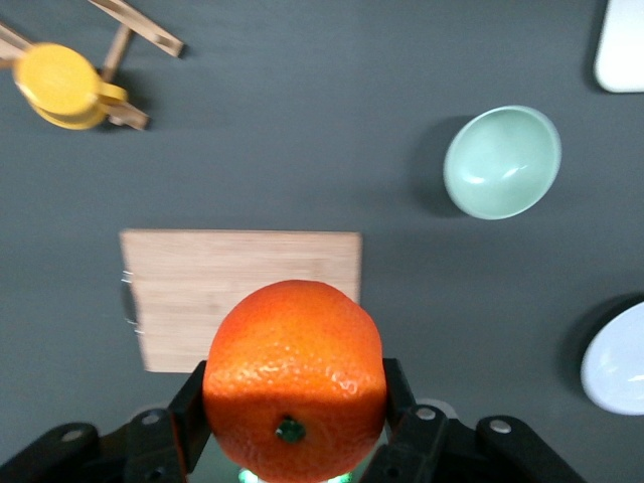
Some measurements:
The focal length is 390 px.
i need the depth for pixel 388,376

That's 5.4 in.

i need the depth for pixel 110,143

That's 20.0 in.

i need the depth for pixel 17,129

That's 19.8 in.

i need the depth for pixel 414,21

That's 18.1 in.

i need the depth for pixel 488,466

That's 3.9 in.

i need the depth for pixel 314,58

That's 18.6 in.

